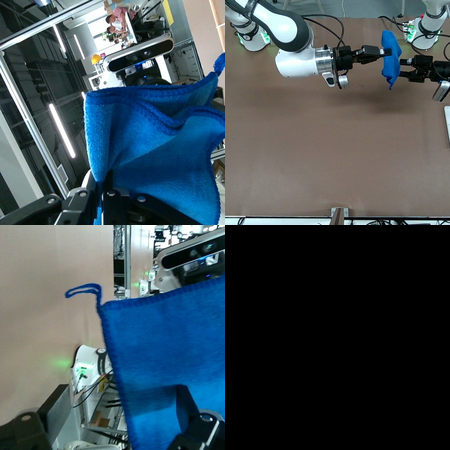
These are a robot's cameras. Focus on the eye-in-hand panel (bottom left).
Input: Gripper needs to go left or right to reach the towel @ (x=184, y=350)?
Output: Right, judging by the image.
